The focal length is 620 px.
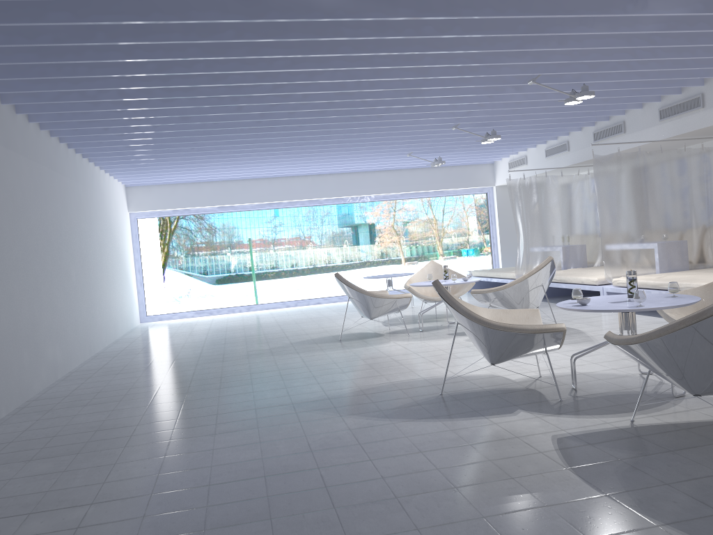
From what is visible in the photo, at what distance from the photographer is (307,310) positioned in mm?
10823

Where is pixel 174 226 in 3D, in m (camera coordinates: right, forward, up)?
(-3.79, 12.86, 0.85)

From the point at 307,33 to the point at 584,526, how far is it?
3429 millimetres

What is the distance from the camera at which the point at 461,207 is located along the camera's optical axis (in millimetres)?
14082

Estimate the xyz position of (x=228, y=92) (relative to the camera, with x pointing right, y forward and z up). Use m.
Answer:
(-1.14, 5.47, 1.54)

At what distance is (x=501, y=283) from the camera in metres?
11.7

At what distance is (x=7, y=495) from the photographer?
2885 millimetres

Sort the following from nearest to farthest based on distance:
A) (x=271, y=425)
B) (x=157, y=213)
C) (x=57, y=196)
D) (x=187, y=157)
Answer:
(x=271, y=425)
(x=57, y=196)
(x=187, y=157)
(x=157, y=213)

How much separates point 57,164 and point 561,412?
5746mm

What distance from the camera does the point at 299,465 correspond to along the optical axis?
294 centimetres

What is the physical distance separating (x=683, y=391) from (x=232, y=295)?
10.5 metres

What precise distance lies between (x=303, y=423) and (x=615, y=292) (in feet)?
16.3

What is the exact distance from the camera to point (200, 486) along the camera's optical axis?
9.13ft

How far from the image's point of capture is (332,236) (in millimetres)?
13512

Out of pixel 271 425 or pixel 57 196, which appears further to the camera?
pixel 57 196

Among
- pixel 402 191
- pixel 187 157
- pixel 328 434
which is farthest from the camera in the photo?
pixel 402 191

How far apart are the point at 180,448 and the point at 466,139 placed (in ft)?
23.0

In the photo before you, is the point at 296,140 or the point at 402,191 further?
the point at 402,191

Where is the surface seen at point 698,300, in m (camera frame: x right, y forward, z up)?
(1.97, 3.56, -0.19)

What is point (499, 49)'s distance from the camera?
15.9 ft

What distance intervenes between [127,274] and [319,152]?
13.0ft

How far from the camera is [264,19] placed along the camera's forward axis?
380cm

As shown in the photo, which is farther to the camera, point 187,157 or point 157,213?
point 157,213
